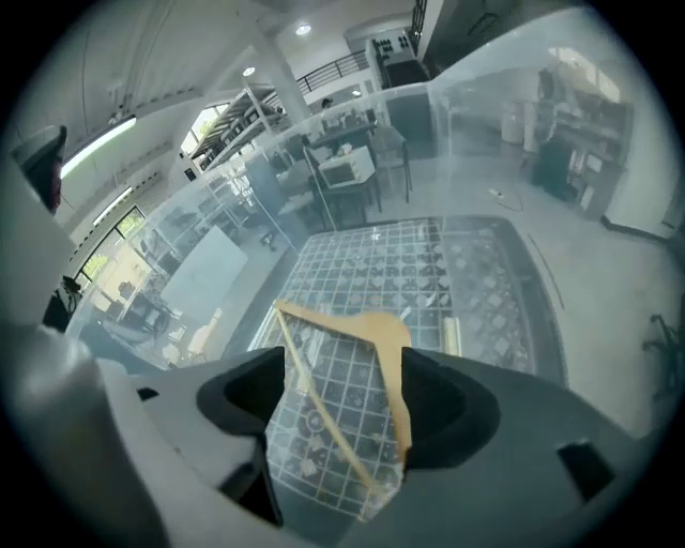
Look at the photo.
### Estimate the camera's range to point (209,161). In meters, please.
around 1.97 meters

